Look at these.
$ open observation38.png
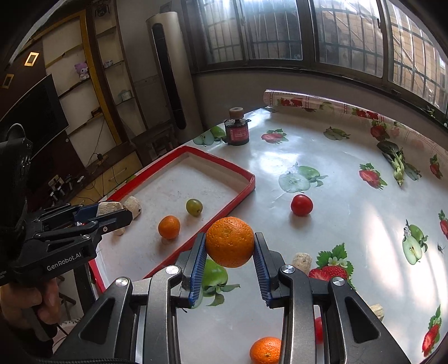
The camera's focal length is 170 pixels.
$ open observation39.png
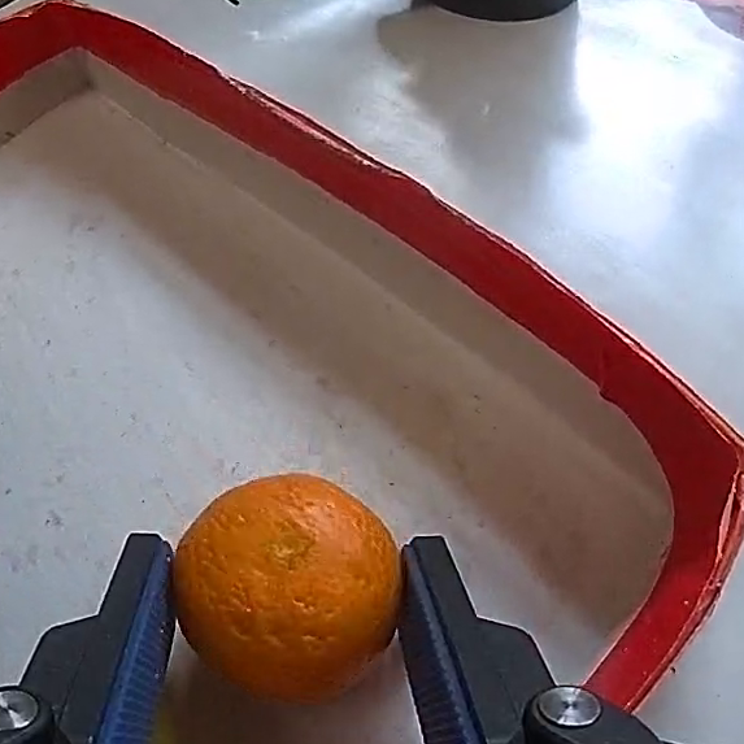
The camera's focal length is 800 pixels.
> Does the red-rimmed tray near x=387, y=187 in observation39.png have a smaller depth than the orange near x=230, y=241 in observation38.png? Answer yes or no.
no
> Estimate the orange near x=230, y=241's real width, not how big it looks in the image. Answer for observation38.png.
~3.1 cm
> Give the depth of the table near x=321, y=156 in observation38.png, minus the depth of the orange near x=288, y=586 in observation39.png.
24.1 cm
